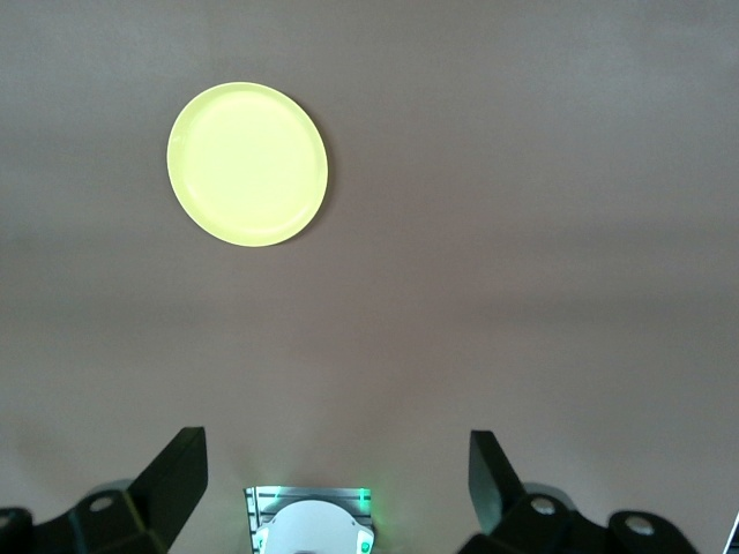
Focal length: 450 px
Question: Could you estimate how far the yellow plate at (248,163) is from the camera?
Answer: 20.7 in.

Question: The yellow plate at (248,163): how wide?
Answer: 7.4 in.

